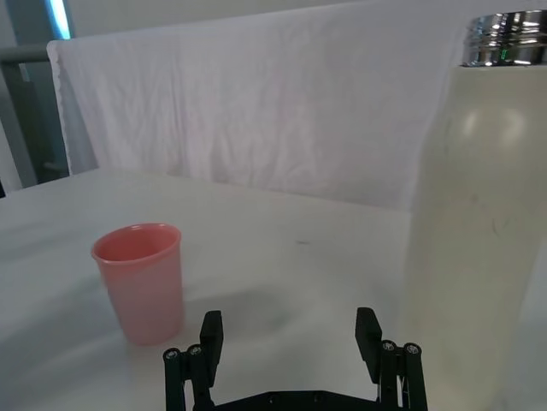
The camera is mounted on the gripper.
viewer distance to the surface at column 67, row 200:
63.4 cm
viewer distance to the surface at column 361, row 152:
58.6 cm
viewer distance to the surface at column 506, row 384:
23.0 cm
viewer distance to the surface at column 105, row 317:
31.2 cm
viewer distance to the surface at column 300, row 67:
58.9 cm
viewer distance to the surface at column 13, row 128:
125.3 cm
